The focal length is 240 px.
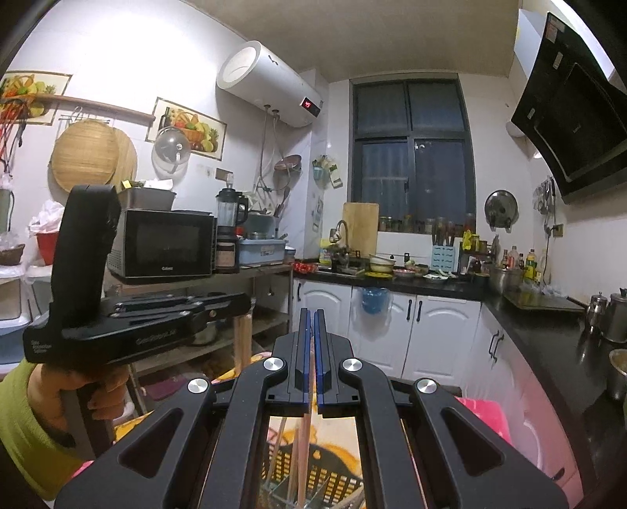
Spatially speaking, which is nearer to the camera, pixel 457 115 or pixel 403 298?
pixel 403 298

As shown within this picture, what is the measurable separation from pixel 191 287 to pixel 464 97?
268.7 centimetres

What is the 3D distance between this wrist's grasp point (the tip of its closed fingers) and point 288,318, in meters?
1.569

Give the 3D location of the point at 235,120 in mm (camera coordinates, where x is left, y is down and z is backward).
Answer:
(554, -1003, -1488)

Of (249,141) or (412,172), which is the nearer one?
(249,141)

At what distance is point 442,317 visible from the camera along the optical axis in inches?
48.16

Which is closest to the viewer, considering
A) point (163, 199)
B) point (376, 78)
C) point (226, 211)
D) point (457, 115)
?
point (163, 199)

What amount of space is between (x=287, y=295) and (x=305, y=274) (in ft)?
0.678

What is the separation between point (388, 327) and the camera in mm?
1386

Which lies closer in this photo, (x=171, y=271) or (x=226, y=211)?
(x=171, y=271)

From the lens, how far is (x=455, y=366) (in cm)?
117.9

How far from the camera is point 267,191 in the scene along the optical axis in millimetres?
1884

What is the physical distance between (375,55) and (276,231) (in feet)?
6.352

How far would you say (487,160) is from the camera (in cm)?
144.9

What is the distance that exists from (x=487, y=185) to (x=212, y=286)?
7.203 ft

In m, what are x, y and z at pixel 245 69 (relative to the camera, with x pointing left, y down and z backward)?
(0.404, -1.156, -1.103)

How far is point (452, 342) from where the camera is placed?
1192mm

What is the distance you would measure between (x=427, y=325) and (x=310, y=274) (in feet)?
2.725

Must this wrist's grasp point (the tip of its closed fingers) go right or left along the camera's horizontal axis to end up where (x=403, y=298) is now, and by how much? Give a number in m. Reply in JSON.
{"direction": "right", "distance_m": 0.542}

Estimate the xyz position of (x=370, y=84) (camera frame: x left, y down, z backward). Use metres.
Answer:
(-0.627, -1.831, -2.006)

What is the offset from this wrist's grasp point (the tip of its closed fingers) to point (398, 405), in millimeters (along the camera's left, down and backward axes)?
(-28, 12, 65)

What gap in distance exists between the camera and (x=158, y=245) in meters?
0.795

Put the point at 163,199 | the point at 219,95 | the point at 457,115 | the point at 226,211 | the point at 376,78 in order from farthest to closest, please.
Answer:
the point at 376,78
the point at 457,115
the point at 219,95
the point at 226,211
the point at 163,199

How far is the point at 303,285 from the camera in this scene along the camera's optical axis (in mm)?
1660

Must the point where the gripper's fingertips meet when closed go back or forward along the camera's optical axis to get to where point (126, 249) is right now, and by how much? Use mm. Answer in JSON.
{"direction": "forward", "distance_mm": 571}

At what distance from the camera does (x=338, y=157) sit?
6.830ft

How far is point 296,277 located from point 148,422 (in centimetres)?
164.1
